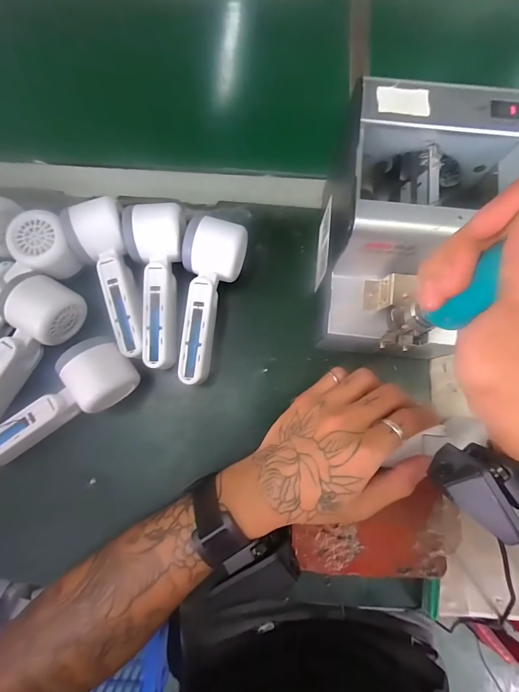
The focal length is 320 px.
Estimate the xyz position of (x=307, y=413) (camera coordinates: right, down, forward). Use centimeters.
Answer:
(3.9, 5.4, 25.7)

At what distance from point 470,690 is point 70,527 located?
1.103 m

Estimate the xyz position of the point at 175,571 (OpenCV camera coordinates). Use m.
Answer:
(-0.063, 0.168, 0.241)

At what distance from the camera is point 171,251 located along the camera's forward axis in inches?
12.73

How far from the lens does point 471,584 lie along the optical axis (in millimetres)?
298

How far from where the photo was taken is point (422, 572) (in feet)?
0.874

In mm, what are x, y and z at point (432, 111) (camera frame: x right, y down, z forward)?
(121, -164, 224)

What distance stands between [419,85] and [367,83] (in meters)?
0.035

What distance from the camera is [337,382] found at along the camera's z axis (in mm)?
269

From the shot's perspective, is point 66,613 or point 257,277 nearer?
point 66,613

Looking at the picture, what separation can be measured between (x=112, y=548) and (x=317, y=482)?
174 mm

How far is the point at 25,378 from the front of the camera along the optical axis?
1.059ft

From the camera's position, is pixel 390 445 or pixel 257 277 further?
pixel 257 277

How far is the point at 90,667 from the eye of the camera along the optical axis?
232 millimetres

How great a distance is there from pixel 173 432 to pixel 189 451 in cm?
2.6

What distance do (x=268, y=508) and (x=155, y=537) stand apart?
9.2cm

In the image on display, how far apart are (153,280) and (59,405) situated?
0.142 m

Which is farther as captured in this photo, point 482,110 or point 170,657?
point 170,657

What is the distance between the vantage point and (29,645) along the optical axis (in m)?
0.231

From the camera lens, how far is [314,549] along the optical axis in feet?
0.890

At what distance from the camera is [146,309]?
0.309 metres

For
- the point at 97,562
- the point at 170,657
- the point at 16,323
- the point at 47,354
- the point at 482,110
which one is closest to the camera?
the point at 482,110

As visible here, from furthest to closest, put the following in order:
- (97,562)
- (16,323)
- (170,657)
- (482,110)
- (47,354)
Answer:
1. (170,657)
2. (47,354)
3. (16,323)
4. (97,562)
5. (482,110)
